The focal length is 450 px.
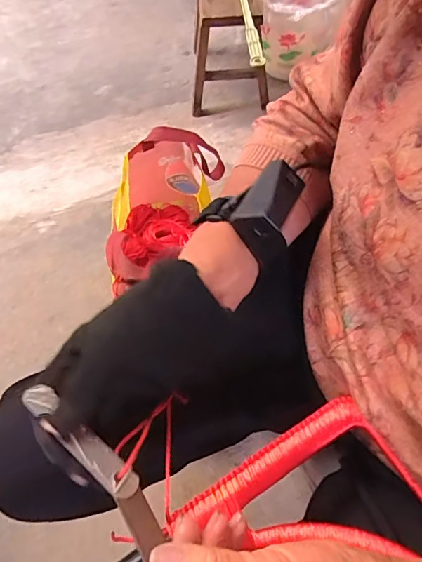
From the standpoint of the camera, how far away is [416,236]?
0.243 metres

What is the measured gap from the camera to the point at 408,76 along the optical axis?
24.6cm

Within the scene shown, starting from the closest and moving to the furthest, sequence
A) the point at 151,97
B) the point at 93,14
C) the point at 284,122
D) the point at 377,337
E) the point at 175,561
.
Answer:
the point at 175,561, the point at 377,337, the point at 284,122, the point at 151,97, the point at 93,14

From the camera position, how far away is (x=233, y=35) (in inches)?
49.99

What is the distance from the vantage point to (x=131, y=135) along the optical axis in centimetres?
120.2

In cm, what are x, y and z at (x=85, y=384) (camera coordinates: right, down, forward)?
(-7.6, 6.3, 27.9)

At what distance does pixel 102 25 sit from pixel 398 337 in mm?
1437

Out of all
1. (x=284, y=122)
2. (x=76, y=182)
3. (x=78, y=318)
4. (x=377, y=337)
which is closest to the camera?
(x=377, y=337)

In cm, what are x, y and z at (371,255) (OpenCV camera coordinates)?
(9.6, -1.6, 27.3)

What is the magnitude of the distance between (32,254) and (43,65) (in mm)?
666

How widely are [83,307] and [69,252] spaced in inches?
5.93

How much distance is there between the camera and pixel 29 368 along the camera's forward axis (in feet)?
3.013

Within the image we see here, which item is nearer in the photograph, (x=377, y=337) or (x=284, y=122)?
(x=377, y=337)

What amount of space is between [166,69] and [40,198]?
533 mm

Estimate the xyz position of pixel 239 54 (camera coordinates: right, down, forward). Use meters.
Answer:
(0.082, -0.647, 1.266)

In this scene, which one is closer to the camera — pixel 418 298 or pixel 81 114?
pixel 418 298

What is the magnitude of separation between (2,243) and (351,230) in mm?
970

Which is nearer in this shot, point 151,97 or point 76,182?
point 76,182

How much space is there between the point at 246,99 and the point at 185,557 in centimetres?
119.5

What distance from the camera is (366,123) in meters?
0.271

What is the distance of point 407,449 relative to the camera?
298 mm

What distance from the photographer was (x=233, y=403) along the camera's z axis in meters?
0.406

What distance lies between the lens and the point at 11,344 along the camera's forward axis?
3.105ft
